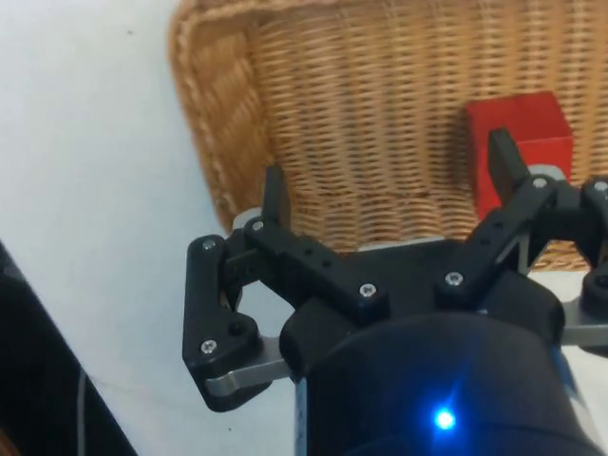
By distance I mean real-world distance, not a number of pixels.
line length the spot at (3, 87) to the spot at (196, 15) ... 19 cm
sensor-to-spot at (196, 15) distance ... 28 cm
the spot at (135, 335) depth (from camera) ... 53 cm
the spot at (350, 203) to the spot at (413, 203) straight line ... 4 cm
distance the spot at (394, 67) to the spot at (70, 21) ... 20 cm
depth of the spot at (70, 21) ... 36 cm
camera depth of the spot at (3, 87) ... 39 cm
